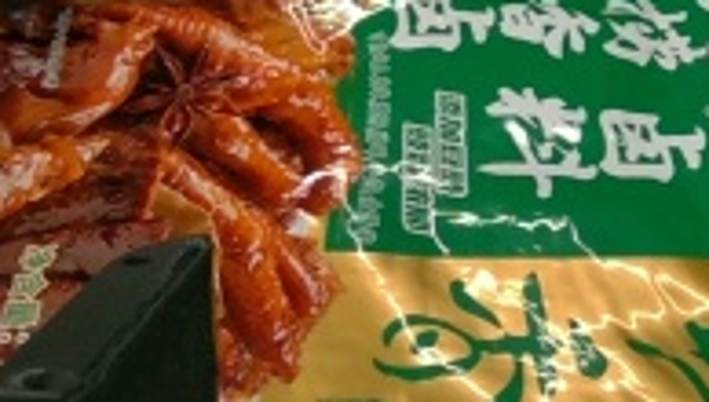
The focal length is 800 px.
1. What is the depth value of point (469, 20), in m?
I'd say 0.199 metres.
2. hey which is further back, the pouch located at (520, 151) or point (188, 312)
The pouch located at (520, 151), I'd say.
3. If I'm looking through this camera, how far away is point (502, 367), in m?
That's 0.149 metres.
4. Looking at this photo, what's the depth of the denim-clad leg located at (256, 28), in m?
No denim-clad leg in view, so I can't say.
